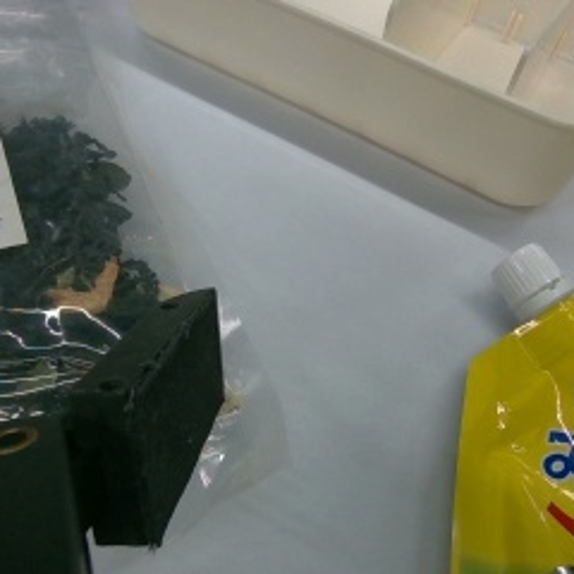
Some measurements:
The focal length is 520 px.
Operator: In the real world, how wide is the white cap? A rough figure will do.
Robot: 19 mm
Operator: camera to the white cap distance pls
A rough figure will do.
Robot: 164 mm
